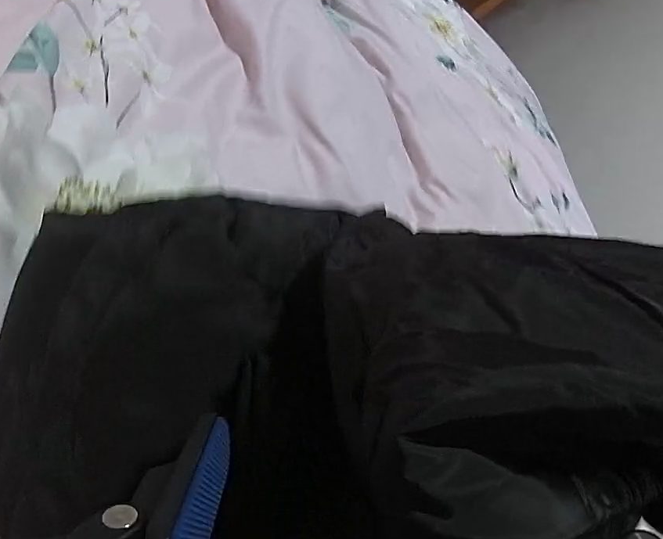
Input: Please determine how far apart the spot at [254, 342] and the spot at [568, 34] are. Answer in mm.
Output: 2278 mm
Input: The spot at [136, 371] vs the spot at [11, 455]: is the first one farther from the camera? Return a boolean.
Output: true
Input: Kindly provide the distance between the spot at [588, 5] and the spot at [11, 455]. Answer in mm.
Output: 2477 mm
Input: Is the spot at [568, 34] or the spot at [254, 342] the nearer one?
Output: the spot at [254, 342]
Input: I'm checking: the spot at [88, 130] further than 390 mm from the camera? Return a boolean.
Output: false
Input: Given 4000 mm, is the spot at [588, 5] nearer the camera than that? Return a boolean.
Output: true
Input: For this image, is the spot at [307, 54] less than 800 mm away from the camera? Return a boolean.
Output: true
